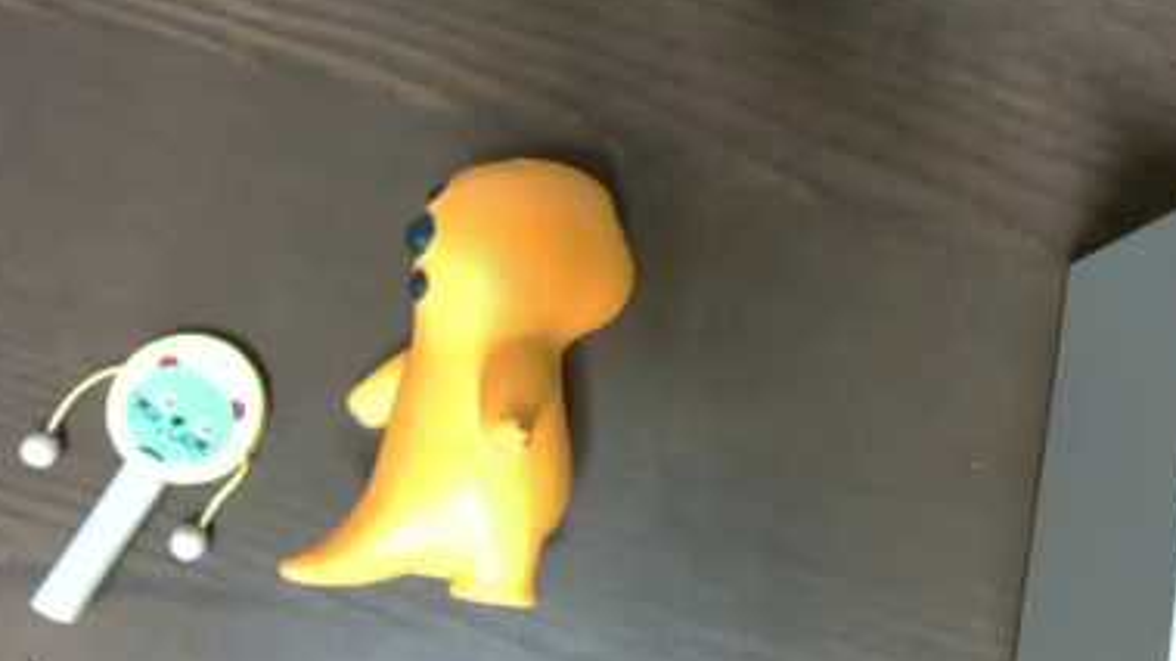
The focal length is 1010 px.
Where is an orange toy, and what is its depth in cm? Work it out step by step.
Location: (519, 240)
Edges: (411, 572), (551, 164)
Size in the image = √((551 − 411)² + (572 − 164)²) = 431 px
Real size ≈ 12.9 cm
Distance = focal length × real size / size in the image = 1010 × 12.9 / 431 = 30.2 cm
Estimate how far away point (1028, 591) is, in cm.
35.5
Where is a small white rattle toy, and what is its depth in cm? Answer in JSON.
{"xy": [187, 392], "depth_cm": 33.7}
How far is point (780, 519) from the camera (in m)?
0.36
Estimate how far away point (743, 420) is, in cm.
35.9
